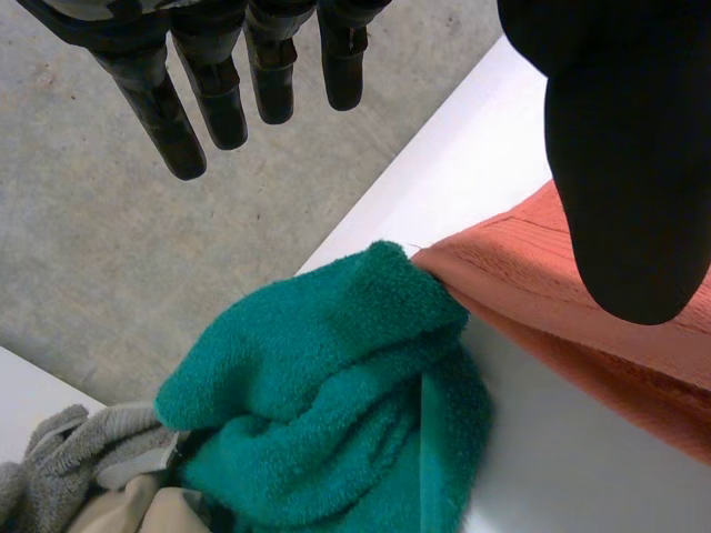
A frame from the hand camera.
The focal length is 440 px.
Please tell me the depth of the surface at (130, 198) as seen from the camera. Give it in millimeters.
The distance between the lens and the surface at (130, 198) is 598 mm.
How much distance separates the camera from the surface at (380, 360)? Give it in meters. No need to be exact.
The surface at (380, 360) appears at a camera distance of 0.21 m.
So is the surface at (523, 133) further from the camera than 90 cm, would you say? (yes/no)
No.
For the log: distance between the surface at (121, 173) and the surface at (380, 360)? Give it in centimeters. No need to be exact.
The Euclidean distance from the surface at (121, 173) to the surface at (380, 360) measures 53 cm.
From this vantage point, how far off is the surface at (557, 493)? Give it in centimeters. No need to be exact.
The range from the camera to the surface at (557, 493) is 17 cm.
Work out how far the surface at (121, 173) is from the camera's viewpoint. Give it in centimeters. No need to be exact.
From the viewpoint of this photo, the surface at (121, 173) is 59 cm away.
